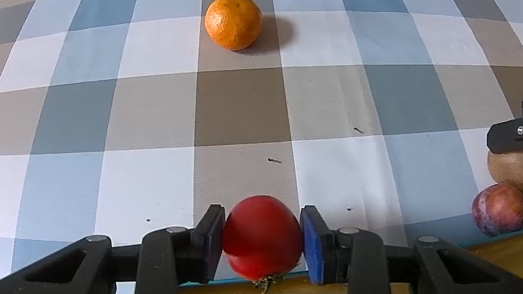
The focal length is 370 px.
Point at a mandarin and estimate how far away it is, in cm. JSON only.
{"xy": [233, 21], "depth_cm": 25.5}
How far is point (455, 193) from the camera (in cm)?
22.1
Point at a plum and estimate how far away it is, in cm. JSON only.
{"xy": [499, 208], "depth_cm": 18.4}
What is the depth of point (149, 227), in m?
0.208
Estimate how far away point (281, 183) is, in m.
0.225
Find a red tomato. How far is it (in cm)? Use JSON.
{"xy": [262, 235], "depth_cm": 13.6}
